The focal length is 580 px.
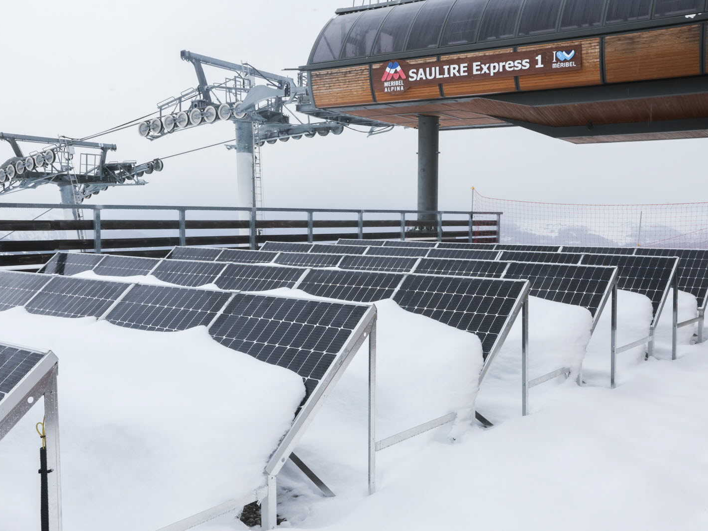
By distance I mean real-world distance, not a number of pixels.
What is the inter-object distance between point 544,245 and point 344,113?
9736mm

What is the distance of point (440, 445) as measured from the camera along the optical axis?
427cm

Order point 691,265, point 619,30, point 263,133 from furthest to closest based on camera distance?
point 263,133 > point 619,30 > point 691,265

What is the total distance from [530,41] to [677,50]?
3494 millimetres

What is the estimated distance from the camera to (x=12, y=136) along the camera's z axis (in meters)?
28.6

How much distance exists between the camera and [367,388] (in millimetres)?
4025

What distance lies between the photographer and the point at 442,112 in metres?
19.5

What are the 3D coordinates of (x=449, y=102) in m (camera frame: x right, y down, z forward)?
(2.87, -4.90, 17.40)

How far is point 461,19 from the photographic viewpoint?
54.2ft

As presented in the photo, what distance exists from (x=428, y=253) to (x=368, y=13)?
12233 millimetres

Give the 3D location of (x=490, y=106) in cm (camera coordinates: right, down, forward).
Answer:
(419, -486, 1771)

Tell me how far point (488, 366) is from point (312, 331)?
154cm

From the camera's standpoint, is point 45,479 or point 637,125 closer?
point 45,479

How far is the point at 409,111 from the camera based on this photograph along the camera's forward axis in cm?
1926

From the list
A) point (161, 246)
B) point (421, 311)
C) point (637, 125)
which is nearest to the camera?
point (421, 311)

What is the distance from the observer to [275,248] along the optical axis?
11.6 meters

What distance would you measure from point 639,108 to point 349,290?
14.2 metres

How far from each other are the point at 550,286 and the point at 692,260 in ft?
15.0

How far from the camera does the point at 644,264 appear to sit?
8075mm

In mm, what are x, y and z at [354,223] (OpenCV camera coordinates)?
(-2, -1161, 15845)

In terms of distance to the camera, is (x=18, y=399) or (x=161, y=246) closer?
(x=18, y=399)

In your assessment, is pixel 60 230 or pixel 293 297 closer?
pixel 293 297

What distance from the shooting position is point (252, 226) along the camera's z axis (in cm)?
1258
